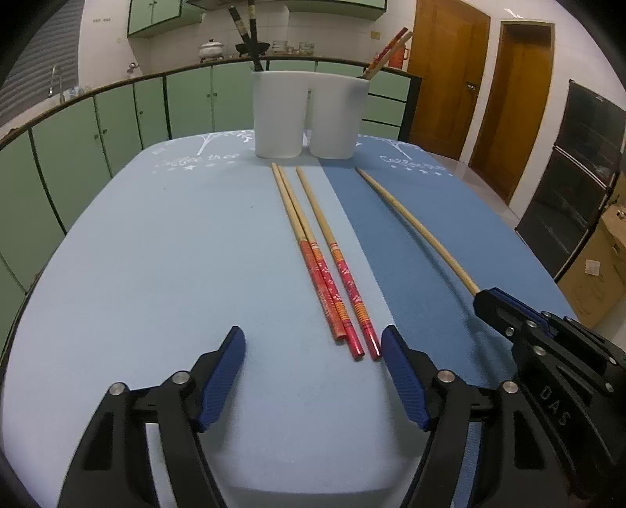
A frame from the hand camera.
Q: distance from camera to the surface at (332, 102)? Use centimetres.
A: around 25.1 centimetres
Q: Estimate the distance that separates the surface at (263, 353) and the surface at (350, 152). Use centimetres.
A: around 29.7 centimetres
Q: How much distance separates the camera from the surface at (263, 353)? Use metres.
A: around 0.118 metres
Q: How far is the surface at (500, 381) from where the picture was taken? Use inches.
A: around 4.2 inches
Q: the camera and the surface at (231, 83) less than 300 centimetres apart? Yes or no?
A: yes
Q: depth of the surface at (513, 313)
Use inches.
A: around 3.9 inches
